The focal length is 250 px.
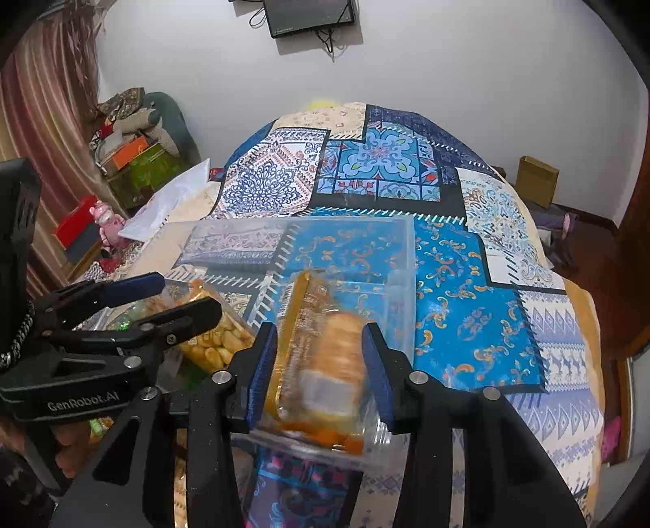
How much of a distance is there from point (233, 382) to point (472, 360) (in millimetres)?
171

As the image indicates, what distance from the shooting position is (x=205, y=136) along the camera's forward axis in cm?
134.3

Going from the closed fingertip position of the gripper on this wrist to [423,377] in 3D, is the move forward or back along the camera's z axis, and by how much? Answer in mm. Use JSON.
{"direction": "back", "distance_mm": 56}

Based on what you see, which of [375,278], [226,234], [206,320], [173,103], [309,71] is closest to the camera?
[206,320]

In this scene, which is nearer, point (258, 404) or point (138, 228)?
point (258, 404)

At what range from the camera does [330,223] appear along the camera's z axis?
0.29 metres

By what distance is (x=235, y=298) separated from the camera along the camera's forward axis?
24.8 centimetres

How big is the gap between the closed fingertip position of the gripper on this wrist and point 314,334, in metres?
0.04

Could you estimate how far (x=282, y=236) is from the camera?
0.29 meters

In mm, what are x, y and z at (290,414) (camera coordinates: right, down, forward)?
(-16, 83, 127)

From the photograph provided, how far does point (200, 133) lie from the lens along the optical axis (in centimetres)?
132.9

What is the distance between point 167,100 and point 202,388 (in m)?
1.77

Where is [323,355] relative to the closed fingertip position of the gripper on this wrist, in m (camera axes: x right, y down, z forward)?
(0.003, 0.019, 0.026)

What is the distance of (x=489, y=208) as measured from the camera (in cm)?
30.4

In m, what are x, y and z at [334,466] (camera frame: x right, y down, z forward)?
(0.012, 0.134, 0.132)

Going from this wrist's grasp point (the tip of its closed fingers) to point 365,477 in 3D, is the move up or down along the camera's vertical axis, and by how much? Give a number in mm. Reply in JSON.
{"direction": "down", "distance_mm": 103}

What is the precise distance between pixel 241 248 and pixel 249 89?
1.26 metres

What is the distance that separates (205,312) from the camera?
12.5 cm

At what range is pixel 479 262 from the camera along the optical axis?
227 millimetres

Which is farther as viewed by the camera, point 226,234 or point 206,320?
point 226,234

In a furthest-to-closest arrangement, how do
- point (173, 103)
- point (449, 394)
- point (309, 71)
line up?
point (173, 103)
point (309, 71)
point (449, 394)

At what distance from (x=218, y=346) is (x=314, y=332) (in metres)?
0.07

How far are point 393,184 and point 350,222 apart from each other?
128 mm

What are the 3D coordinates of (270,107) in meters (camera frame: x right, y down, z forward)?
(-0.256, -0.879, 1.138)

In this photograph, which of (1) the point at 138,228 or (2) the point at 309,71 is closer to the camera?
(1) the point at 138,228

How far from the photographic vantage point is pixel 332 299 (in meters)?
0.19

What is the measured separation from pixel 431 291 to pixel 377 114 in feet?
1.35
